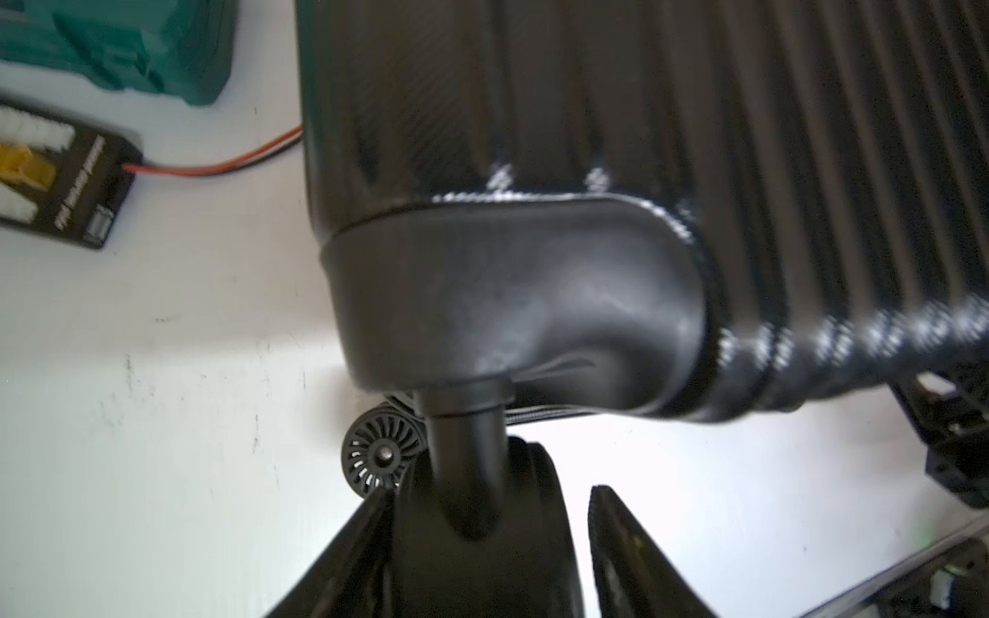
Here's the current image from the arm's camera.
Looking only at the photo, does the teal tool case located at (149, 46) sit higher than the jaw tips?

Yes.

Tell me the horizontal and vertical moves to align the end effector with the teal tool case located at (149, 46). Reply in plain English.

Needs 19.3 cm left and 12.3 cm up to point at the teal tool case.

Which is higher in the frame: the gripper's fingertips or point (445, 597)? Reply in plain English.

In the frame, the gripper's fingertips appear higher than point (445, 597).

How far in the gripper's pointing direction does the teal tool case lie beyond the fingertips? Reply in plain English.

It's 17.3 cm.

